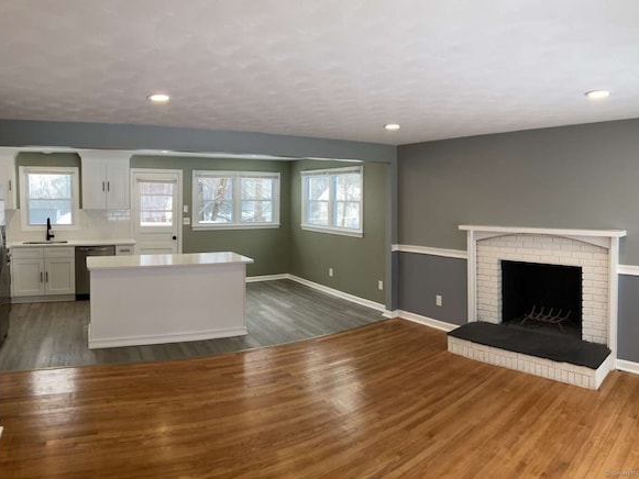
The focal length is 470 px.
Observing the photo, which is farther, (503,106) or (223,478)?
(503,106)

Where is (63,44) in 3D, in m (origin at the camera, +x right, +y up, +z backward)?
(-1.13, 0.87, -2.11)

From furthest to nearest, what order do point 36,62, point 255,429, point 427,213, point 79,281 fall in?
point 79,281 → point 427,213 → point 255,429 → point 36,62

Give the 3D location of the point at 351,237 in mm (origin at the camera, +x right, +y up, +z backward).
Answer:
(476, 25, -6979)

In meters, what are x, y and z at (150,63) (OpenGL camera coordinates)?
(-0.85, 0.89, -2.39)

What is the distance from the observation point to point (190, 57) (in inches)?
90.5

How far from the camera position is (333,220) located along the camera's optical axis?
742cm

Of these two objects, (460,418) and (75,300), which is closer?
(460,418)

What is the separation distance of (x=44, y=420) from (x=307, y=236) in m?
5.33

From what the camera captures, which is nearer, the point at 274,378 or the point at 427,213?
the point at 274,378

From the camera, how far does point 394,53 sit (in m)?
2.21

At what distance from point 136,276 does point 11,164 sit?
348 centimetres

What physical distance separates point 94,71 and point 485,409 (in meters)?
3.35

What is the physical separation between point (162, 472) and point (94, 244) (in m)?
5.06

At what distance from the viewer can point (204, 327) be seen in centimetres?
512

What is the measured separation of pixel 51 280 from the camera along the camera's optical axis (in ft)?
22.4

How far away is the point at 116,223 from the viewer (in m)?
7.49

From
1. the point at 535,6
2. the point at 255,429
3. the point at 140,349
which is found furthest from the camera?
the point at 140,349

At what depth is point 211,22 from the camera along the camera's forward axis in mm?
1849

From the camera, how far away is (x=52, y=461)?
274 cm

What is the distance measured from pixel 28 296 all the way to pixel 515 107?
6780 mm

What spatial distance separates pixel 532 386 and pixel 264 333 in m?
2.82

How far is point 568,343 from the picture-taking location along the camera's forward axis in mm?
4243
